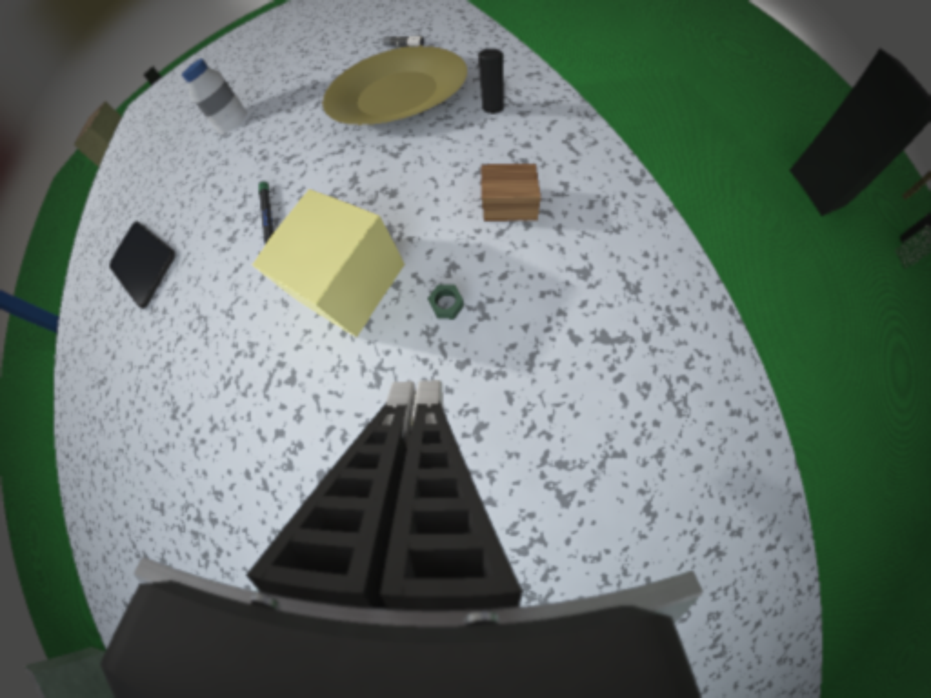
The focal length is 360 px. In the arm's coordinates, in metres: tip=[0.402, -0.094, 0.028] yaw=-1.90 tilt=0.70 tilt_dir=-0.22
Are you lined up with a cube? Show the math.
Cube: pixel (331, 259)
Spot straight below the gripper: (450, 414)
Error right in the image ≈ -0.052 m
Error up in the image ≈ 0.076 m
Image right, in the arm's axes = (cos(yaw), sin(yaw)) = (cos(-1.90), sin(-1.90)) = (-0.323, -0.946)
Image up, in the arm's axes = (-sin(yaw), cos(yaw)) = (0.946, -0.323)
Move = error right × image right + error up × image up = -0.052 × (-0.323, -0.946) + 0.076 × (0.946, -0.323) = (0.089, 0.025) m
Goal = tip + move = (0.402, -0.094) + (0.089, 0.025) = (0.491, -0.069) m
Length of the move = √(0.089² + 0.025²) = 0.092 m
Lined up (within 0.02 m)? 0.092 ≥ 0.02, so no
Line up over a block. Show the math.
Block: pixel (510, 191)
Spot straight below the gripper: (450, 414)
Error right in the image ≈ 0.046 m
Error up in the image ≈ 0.132 m
Image right, in the arm's axes = (cos(yaw), sin(yaw)) = (cos(-1.90), sin(-1.90)) = (-0.323, -0.946)
Image up, in the arm's axes = (-sin(yaw), cos(yaw)) = (0.946, -0.323)
Move = error right × image right + error up × image up = 0.046 × (-0.323, -0.946) + 0.132 × (0.946, -0.323) = (0.110, -0.086) m
Goal = tip + move = (0.402, -0.094) + (0.110, -0.086) = (0.512, -0.180) m
Length of the move = √(0.110² + (-0.086)²) = 0.140 m
Lined up to begin with (within 0.02 m)? 0.140 ≥ 0.02, so no
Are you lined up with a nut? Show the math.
Nut: pixel (446, 293)
Spot straight below the gripper: (450, 414)
Error right in the image ≈ 0.001 m
Error up in the image ≈ 0.074 m
Image right, in the arm's axes = (cos(yaw), sin(yaw)) = (cos(-1.90), sin(-1.90)) = (-0.323, -0.946)
Image up, in the arm's axes = (-sin(yaw), cos(yaw)) = (0.946, -0.323)
Move = error right × image right + error up × image up = 0.001 × (-0.323, -0.946) + 0.074 × (0.946, -0.323) = (0.070, -0.025) m
Goal = tip + move = (0.402, -0.094) + (0.070, -0.025) = (0.472, -0.119) m
Length of the move = √(0.070² + (-0.025)²) = 0.074 m
Lined up (within 0.02 m)? 0.074 ≥ 0.02, so no
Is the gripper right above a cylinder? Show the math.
Cylinder: pixel (491, 80)
Spot straight below the gripper: (450, 414)
Error right in the image ≈ 0.045 m
Error up in the image ≈ 0.248 m
Image right, in the arm's axes = (cos(yaw), sin(yaw)) = (cos(-1.90), sin(-1.90)) = (-0.323, -0.946)
Image up, in the arm's axes = (-sin(yaw), cos(yaw)) = (0.946, -0.323)
Move = error right × image right + error up × image up = 0.045 × (-0.323, -0.946) + 0.248 × (0.946, -0.323) = (0.220, -0.123) m
Goal = tip + move = (0.402, -0.094) + (0.220, -0.123) = (0.622, -0.217) m
Length of the move = √(0.220² + (-0.123)²) = 0.252 m
Lined up (within 0.02 m)? 0.252 ≥ 0.02, so no
